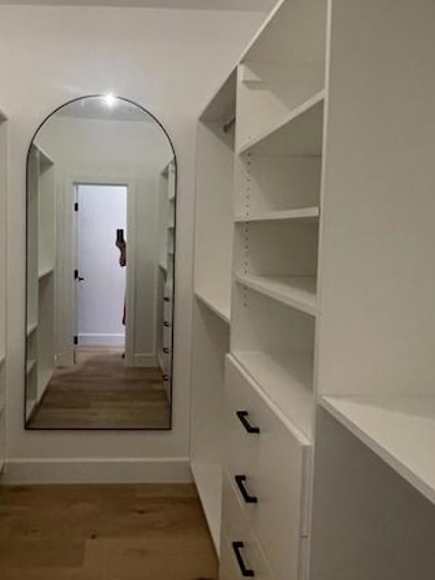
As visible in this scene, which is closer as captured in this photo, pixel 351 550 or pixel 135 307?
pixel 351 550

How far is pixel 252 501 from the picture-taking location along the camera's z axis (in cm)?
145

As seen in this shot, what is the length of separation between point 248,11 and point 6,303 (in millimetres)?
1974

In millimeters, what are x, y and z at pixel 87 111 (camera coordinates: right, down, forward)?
(-687, -941, 2449)

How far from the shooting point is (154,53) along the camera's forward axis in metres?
2.47

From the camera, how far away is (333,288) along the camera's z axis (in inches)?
41.7

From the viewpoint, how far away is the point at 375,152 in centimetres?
105

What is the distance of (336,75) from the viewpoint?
1012 mm

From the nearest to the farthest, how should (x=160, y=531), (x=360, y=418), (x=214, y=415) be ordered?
1. (x=360, y=418)
2. (x=160, y=531)
3. (x=214, y=415)

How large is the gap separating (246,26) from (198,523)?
8.08ft

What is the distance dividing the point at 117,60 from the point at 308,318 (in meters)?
1.63

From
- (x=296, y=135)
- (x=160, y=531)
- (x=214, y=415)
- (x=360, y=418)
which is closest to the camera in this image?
(x=360, y=418)

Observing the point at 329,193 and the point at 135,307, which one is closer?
the point at 329,193

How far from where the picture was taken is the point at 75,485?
8.51 ft

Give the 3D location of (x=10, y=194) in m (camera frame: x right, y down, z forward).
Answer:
(-1.10, -0.51, 2.43)

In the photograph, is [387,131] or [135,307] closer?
[387,131]

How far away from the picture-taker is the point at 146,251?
106 inches

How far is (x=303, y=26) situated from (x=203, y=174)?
1206 mm

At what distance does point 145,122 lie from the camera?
252 centimetres

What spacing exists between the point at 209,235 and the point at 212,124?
1.91 ft

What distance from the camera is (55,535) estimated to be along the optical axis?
215 cm

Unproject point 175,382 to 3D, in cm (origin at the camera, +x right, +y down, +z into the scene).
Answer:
(-25, 49, 270)

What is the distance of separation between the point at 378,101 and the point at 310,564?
96 centimetres
